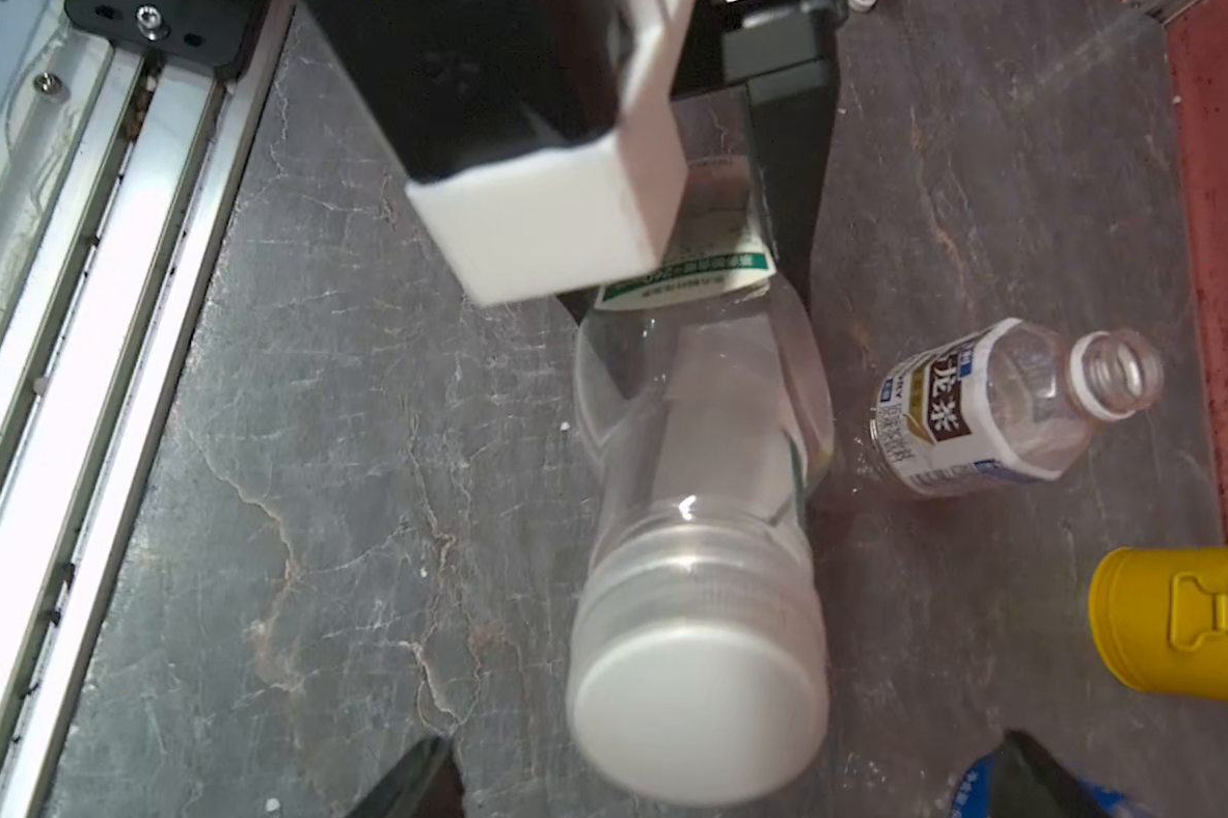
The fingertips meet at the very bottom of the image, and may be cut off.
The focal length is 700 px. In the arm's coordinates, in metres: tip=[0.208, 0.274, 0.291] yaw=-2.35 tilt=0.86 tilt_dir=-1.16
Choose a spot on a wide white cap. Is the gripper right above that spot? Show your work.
Wide white cap: at (698, 642)
Going straight down, the gripper lands at: (699, 769)
Error right in the picture: about -0.004 m
Error up in the picture: about 0.017 m
Picture right, in the arm's axes = (cos(yaw), sin(yaw)) = (cos(-2.35), sin(-2.35)) = (-0.703, -0.711)
Picture up, in the arm's axes = (-sin(yaw), cos(yaw)) = (0.711, -0.703)
Move = error right * picture right + error up * picture up = -0.004 * (-0.703, -0.711) + 0.017 * (0.711, -0.703) = (0.015, -0.009) m
Target = tip + move = (0.208, 0.274) + (0.015, -0.009) = (0.223, 0.265) m
Length of the move = sqrt(0.015^2 + (-0.009)^2) = 0.017 m
Lined up (within 0.02 m)? 0.017 < 0.02, so yes
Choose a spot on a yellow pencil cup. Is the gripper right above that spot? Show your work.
Yellow pencil cup: at (1175, 603)
Going straight down, the gripper lands at: (699, 769)
Error right in the picture: about 0.397 m
Error up in the picture: about 0.035 m
Picture right, in the arm's axes = (cos(yaw), sin(yaw)) = (cos(-2.35), sin(-2.35)) = (-0.703, -0.711)
Picture up, in the arm's axes = (-sin(yaw), cos(yaw)) = (0.711, -0.703)
Move = error right * picture right + error up * picture up = 0.397 * (-0.703, -0.711) + 0.035 * (0.711, -0.703) = (-0.254, -0.307) m
Target = tip + move = (0.208, 0.274) + (-0.254, -0.307) = (-0.046, -0.033) m
Length of the move = sqrt((-0.254)^2 + (-0.307)^2) = 0.398 m
Lined up (within 0.02 m)? 0.398 >= 0.02, so no
